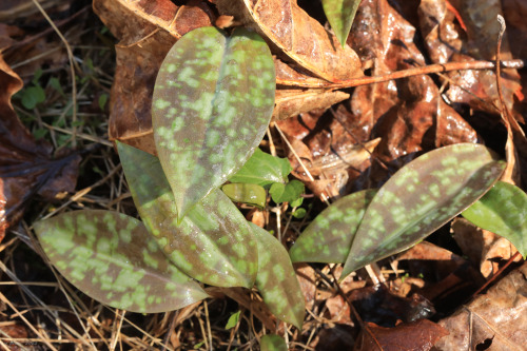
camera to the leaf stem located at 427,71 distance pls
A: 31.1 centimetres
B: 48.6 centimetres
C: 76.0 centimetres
A
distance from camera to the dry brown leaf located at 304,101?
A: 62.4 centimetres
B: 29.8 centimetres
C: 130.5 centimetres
B
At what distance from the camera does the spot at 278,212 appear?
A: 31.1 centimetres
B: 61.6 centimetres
A
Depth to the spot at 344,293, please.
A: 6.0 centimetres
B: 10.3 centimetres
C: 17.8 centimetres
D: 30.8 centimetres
D
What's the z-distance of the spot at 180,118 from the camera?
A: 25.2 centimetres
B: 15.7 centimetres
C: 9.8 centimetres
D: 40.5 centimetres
A
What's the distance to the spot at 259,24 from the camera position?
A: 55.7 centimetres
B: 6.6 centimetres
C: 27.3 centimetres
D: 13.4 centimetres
C
